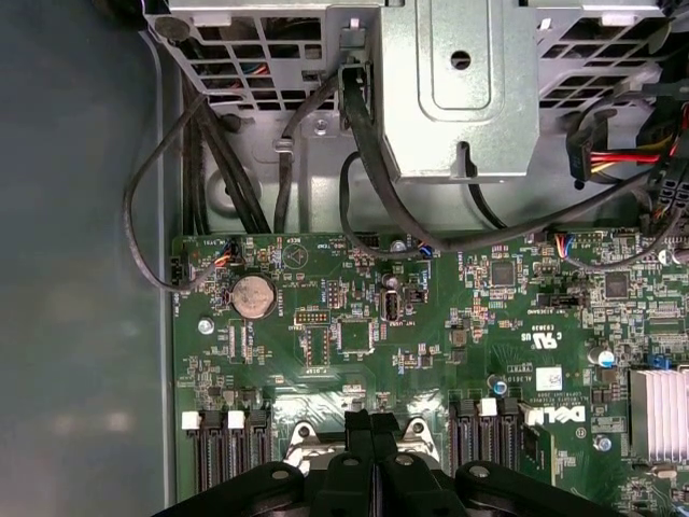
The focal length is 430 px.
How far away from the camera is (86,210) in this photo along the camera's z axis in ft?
0.460

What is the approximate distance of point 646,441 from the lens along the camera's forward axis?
0.202 m

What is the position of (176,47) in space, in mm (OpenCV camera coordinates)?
(-61, -78, 151)

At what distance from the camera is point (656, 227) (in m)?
0.207

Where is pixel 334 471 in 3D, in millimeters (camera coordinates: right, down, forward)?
(-3, 50, 102)

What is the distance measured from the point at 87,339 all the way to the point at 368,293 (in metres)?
0.120

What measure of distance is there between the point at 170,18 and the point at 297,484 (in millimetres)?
142

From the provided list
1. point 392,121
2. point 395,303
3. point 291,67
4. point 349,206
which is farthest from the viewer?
point 349,206

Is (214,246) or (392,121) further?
(214,246)

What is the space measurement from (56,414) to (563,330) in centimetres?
21.3

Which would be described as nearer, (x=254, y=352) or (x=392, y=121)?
(x=392, y=121)

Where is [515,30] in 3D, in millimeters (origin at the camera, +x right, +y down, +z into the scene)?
(52, -72, 129)

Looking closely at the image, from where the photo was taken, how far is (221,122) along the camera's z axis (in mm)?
220

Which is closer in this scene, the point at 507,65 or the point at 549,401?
the point at 507,65

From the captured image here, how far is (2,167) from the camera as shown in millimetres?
104

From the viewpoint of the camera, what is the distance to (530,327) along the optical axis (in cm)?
21.1

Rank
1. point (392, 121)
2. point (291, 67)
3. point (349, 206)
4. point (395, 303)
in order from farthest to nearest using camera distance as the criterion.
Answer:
point (349, 206)
point (395, 303)
point (291, 67)
point (392, 121)

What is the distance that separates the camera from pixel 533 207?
0.740 ft

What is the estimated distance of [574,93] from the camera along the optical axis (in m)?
0.200

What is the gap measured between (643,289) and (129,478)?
0.251 m

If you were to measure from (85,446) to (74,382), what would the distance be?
0.075 feet

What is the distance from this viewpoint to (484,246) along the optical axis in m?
0.204

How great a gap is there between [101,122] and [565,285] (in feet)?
0.706
